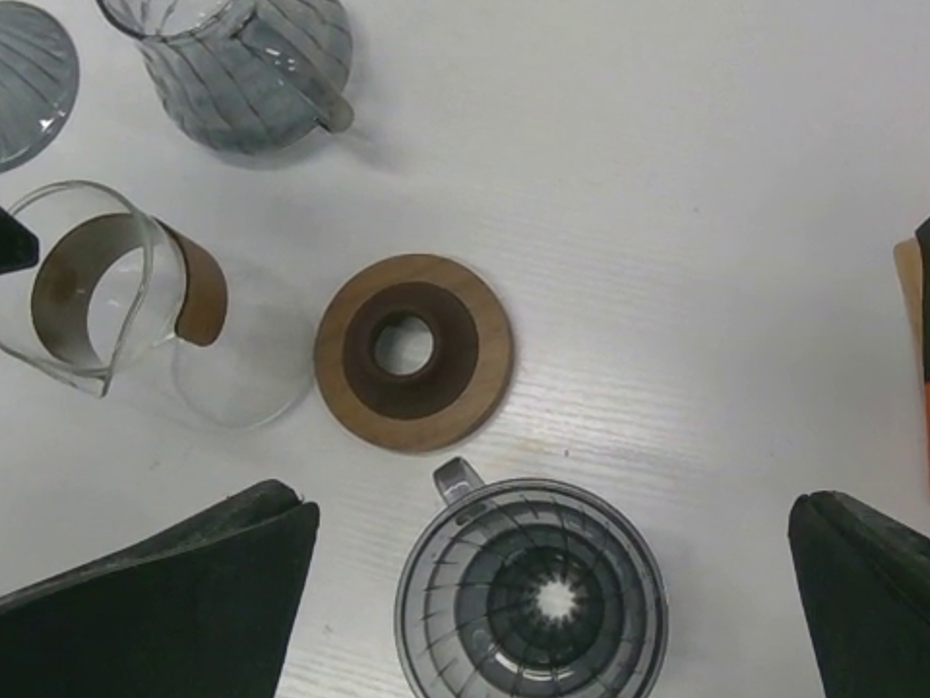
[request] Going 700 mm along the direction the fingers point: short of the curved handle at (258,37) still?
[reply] no
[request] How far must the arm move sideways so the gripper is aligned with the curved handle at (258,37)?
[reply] left by 137 mm
